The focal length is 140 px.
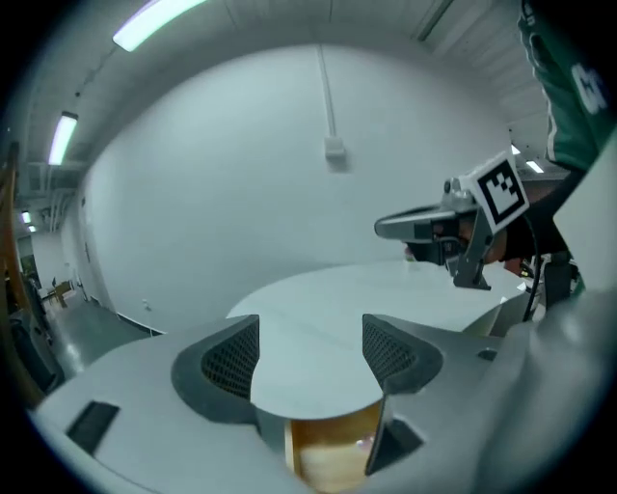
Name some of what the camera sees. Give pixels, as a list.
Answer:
- wooden box [327, 452]

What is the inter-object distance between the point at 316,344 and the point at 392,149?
904mm

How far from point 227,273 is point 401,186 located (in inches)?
42.84

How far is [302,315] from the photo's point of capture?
38.6cm

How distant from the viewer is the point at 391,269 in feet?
2.038

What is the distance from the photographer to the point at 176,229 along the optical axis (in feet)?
2.424

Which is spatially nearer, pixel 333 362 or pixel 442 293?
pixel 333 362

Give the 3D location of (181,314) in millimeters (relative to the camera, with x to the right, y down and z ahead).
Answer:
(-1032, 555, 872)

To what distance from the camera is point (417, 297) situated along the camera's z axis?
0.384 metres

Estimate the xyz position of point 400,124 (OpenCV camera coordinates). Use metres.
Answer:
(0.495, -0.663, 0.592)

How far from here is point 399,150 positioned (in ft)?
2.054

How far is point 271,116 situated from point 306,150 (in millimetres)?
285

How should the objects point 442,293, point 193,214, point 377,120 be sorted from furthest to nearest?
point 193,214 > point 377,120 > point 442,293

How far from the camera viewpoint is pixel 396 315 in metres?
0.333

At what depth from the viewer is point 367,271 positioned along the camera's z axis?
63.6 cm

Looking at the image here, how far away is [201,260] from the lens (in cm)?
77.3

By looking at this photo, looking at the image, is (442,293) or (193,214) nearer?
(442,293)

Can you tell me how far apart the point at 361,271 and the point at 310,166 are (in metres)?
0.557
